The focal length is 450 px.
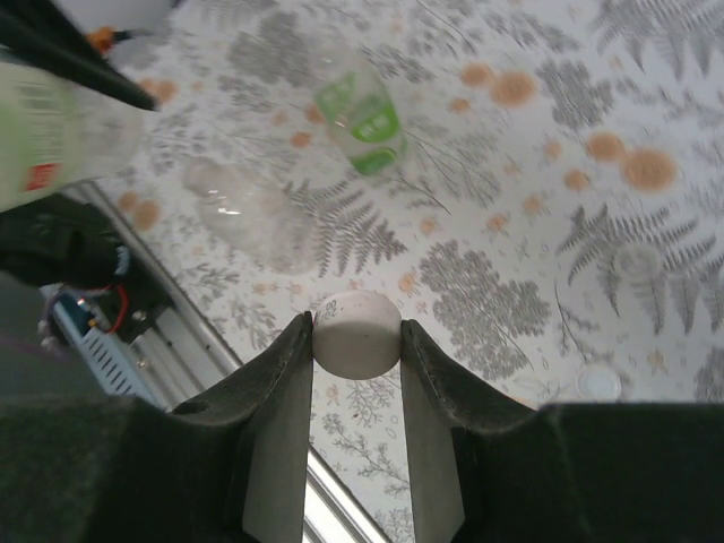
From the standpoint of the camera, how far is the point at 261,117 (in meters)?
0.525

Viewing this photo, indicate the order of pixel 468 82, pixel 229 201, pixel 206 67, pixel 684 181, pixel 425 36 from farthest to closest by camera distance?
1. pixel 206 67
2. pixel 425 36
3. pixel 468 82
4. pixel 684 181
5. pixel 229 201

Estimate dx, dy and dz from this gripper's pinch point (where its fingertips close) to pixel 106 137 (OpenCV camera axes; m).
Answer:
(-0.122, -0.083, 0.063)

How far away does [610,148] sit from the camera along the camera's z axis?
391 millimetres

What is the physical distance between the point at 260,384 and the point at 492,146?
0.397 m

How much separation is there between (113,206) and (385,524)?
60.0 centimetres

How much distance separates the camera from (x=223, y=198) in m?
0.331

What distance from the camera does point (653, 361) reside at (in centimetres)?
33.4

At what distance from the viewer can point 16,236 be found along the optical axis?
15.65 inches

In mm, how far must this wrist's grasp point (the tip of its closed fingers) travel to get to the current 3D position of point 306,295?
295

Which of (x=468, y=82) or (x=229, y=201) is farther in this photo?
(x=468, y=82)

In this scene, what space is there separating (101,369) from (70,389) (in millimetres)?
45

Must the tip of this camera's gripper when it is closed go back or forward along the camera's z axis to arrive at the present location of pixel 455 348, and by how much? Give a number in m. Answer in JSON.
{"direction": "forward", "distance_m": 0.231}

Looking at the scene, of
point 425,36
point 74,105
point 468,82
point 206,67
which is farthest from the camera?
point 206,67

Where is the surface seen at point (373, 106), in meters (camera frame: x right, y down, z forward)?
(0.008, -0.131, 0.358)

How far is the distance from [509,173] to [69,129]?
34.6 cm

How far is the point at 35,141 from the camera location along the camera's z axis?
166mm

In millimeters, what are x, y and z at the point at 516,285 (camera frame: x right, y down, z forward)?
(130, 14, 380)

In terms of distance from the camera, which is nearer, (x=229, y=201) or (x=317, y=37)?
(x=229, y=201)

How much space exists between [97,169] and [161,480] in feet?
0.738

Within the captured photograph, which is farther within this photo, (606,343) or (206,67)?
(206,67)

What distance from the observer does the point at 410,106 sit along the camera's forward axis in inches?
18.39

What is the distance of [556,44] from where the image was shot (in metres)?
0.437

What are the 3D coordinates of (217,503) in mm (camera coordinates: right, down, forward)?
(-10, 16, 30)

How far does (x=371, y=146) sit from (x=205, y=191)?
0.148 metres

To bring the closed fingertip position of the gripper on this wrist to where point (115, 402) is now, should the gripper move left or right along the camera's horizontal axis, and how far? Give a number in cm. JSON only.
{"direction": "left", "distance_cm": 1.8}

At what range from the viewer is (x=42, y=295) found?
1.806 ft
